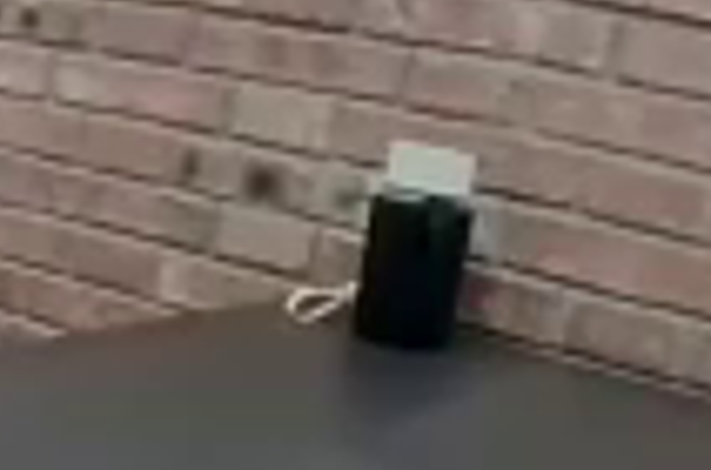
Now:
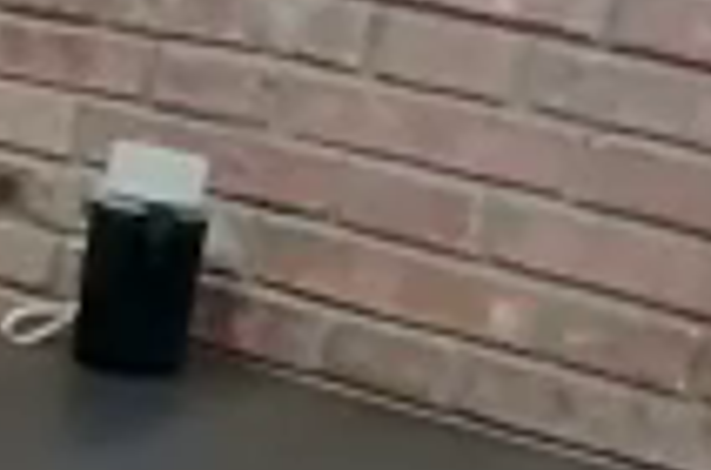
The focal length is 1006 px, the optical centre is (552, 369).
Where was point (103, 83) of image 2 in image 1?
[358, 86]
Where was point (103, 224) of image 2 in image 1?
[383, 215]
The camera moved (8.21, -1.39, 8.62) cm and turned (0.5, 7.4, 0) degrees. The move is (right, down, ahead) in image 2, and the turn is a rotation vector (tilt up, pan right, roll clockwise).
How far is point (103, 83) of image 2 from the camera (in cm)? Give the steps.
In image 1: (358, 86)
Lens distortion: too large to triangulate
Depth by eye ≈ 79.3 cm
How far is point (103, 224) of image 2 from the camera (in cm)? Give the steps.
In image 1: (383, 215)
Lens distortion: too large to triangulate
Depth by eye ≈ 66.1 cm
